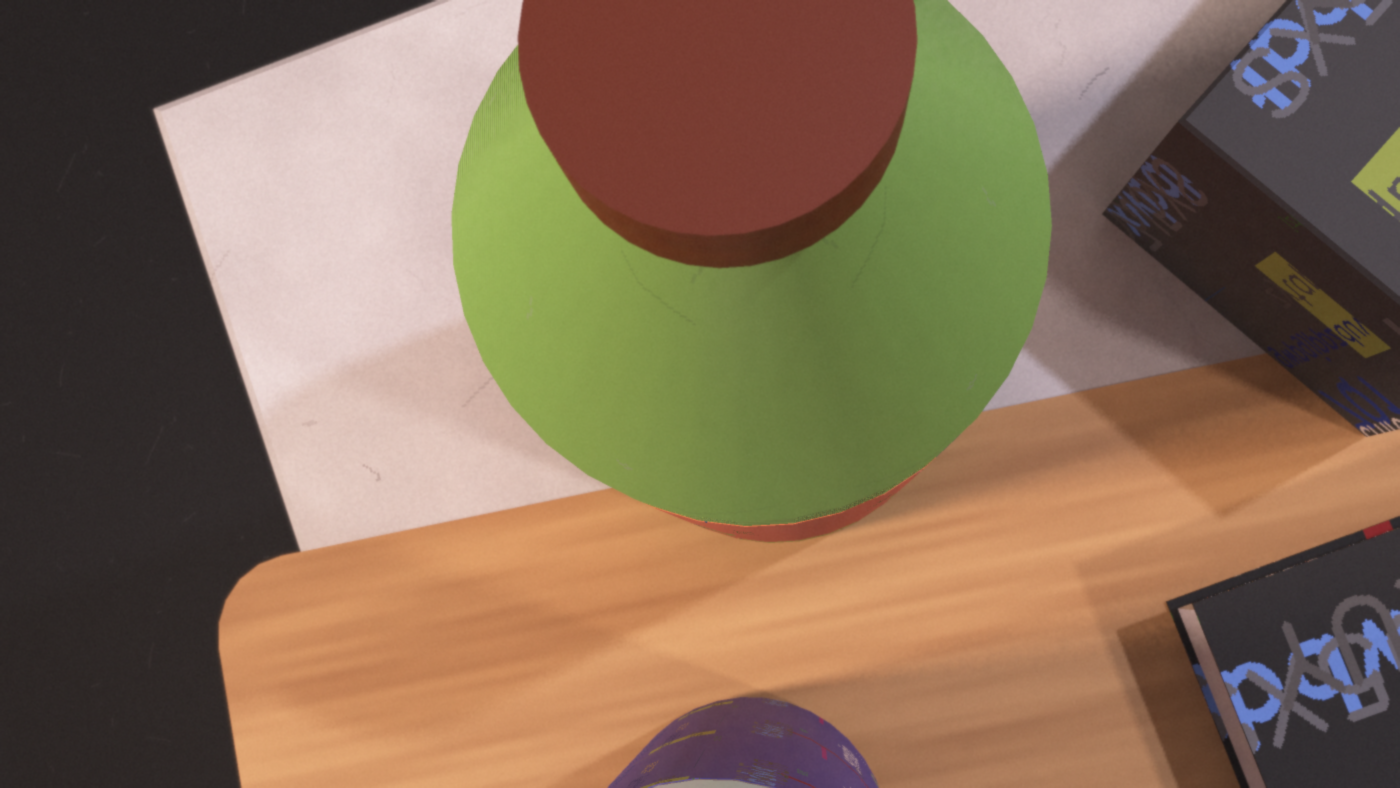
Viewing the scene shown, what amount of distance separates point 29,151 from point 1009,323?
1.187 metres

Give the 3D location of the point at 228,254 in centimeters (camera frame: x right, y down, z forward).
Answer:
(-9.9, -2.9, 33.8)

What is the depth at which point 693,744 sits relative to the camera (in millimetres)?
235

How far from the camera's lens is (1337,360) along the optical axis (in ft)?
0.964

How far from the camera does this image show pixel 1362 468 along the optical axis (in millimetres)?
317

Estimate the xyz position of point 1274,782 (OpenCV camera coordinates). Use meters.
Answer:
(0.103, 0.070, 0.290)

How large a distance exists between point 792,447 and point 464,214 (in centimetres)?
4.6

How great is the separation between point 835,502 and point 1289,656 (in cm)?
15.1

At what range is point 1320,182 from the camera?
25.5cm

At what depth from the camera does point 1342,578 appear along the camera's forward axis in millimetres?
293

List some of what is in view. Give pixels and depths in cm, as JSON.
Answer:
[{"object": "bottle", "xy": [745, 184], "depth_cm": 12.0}]

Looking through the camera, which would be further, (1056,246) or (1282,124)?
(1056,246)

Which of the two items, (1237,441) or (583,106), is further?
(1237,441)

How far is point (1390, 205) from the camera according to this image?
25.4cm

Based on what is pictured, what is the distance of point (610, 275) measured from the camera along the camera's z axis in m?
0.149

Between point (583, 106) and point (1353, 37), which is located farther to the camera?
point (1353, 37)

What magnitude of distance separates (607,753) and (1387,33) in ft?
0.631

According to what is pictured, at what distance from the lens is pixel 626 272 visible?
0.484ft
